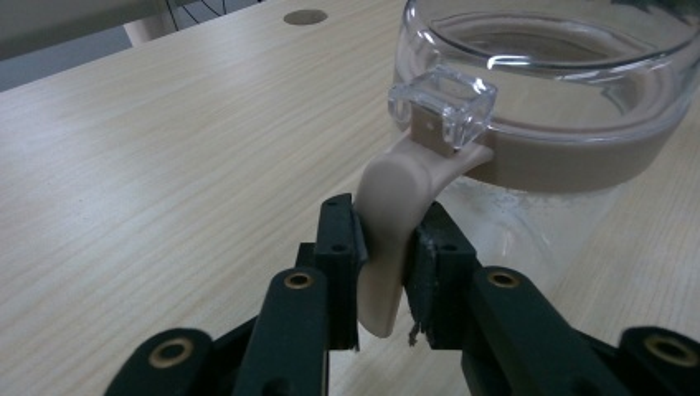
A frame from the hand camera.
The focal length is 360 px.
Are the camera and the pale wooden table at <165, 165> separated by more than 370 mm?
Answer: No
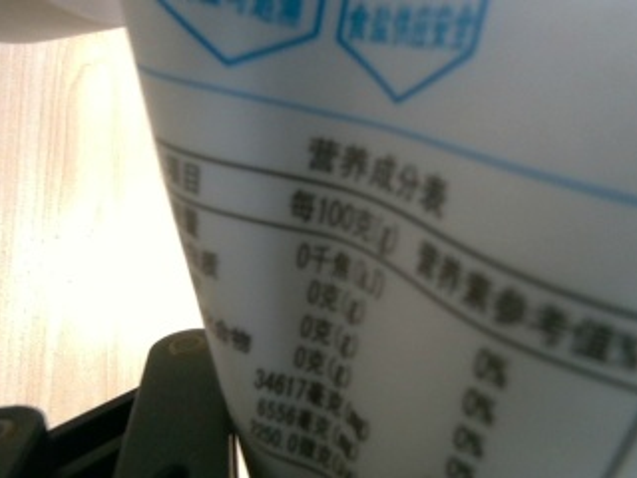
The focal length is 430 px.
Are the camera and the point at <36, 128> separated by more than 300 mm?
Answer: No
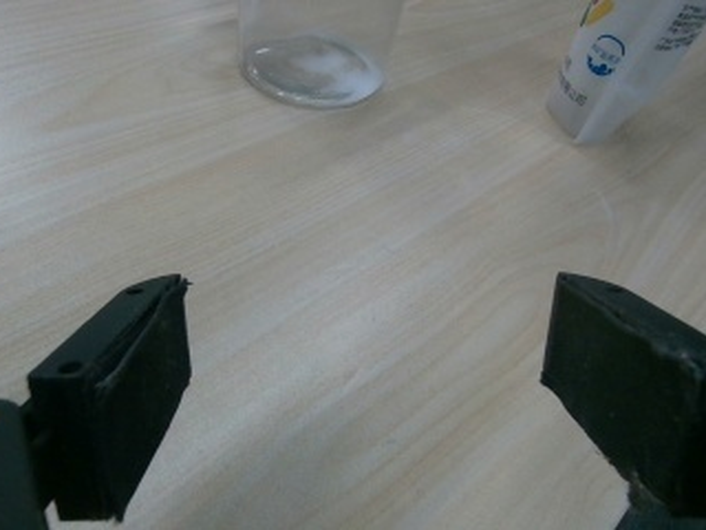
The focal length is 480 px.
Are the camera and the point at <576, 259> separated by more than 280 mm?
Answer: No
